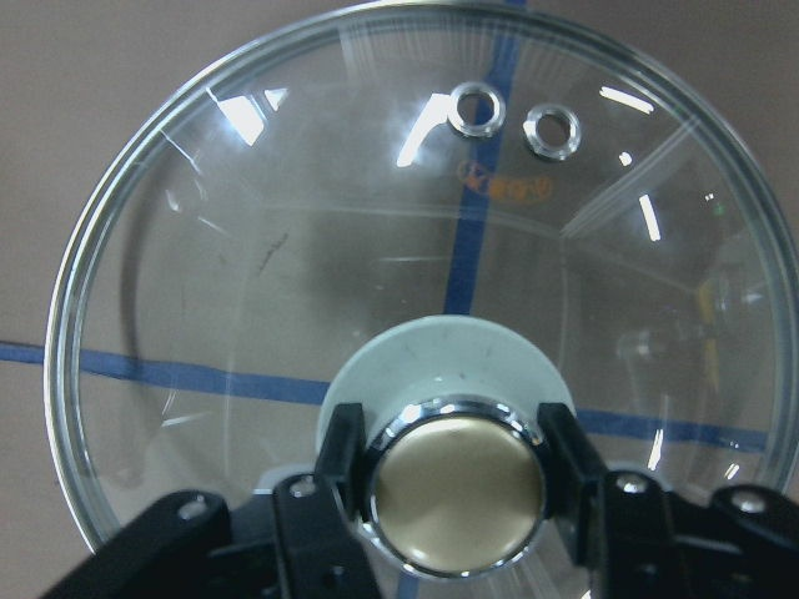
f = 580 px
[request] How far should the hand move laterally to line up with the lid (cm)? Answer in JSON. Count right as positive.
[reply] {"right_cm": -2}
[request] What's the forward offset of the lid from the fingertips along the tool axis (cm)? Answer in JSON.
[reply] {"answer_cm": 6}
